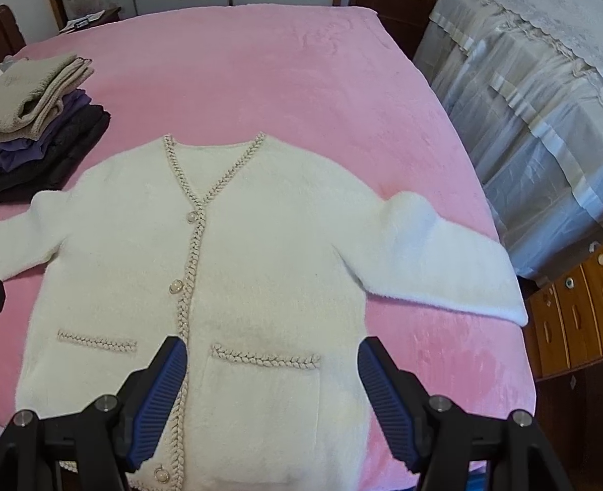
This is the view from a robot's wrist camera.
foreground pick, the spot at (323, 260) vs the spot at (112, 129) - The spot at (323, 260)
the spot at (344, 445) z distance from camera - 13.3 inches
the spot at (58, 434) distance from lens - 2.2 inches
Euclidean distance the spot at (88, 324) to the spot at (323, 260) - 14.7 inches
